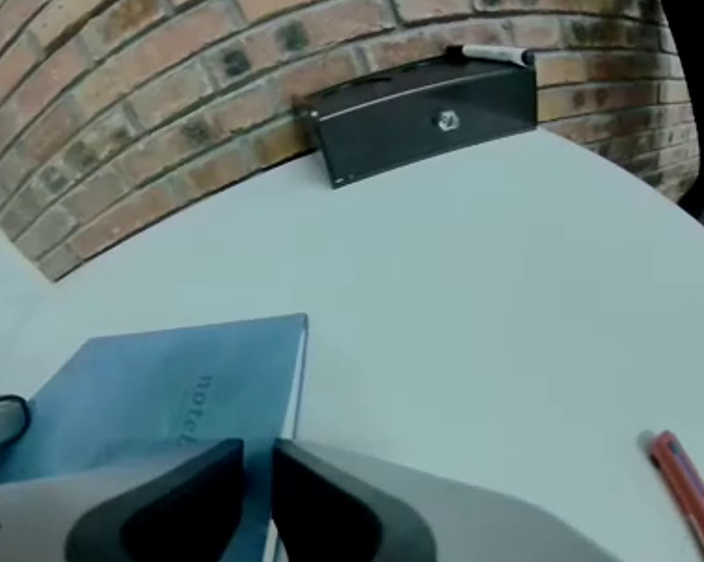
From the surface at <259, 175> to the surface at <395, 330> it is 314 millimetres.
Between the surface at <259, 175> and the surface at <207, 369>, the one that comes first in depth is the surface at <207, 369>.
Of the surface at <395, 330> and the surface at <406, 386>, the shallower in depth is the surface at <406, 386>.
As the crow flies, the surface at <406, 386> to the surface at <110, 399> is 174 millimetres.
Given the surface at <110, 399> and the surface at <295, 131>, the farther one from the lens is the surface at <295, 131>.
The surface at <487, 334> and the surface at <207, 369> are 146 millimetres apart.
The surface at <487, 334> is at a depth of 140 millimetres.
